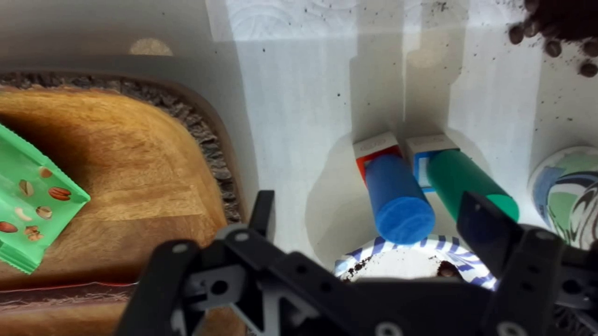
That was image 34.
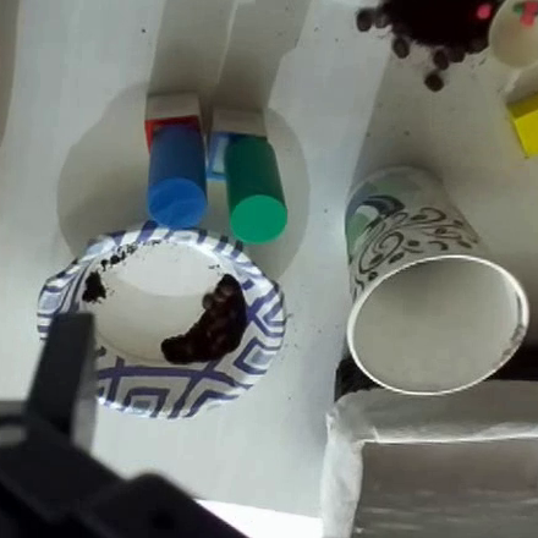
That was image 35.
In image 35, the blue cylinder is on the left.
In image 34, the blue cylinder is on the right.
